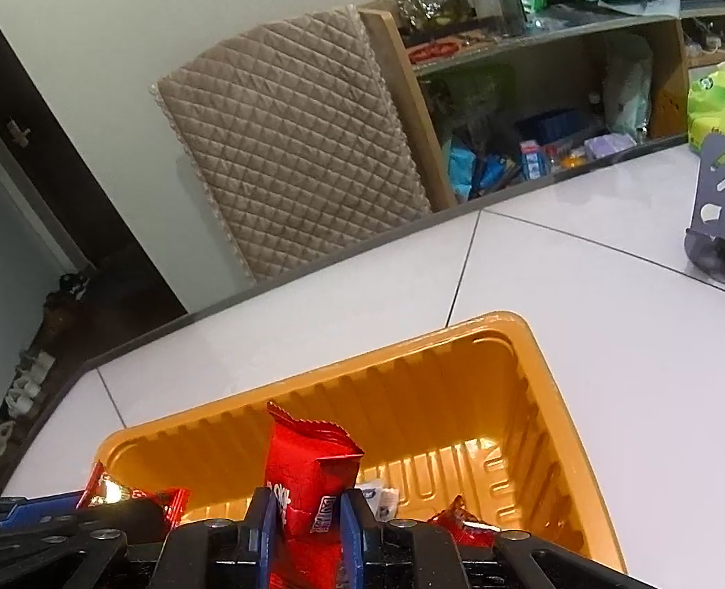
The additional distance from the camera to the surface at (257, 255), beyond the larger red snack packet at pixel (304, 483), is 0.975 m.
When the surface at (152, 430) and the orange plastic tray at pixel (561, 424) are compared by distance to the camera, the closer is the orange plastic tray at pixel (561, 424).
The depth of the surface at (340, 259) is 0.502 m.
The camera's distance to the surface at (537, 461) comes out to 0.217 m.
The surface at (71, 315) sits 2.469 m from the camera.
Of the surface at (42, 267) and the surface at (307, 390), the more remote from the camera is the surface at (42, 267).
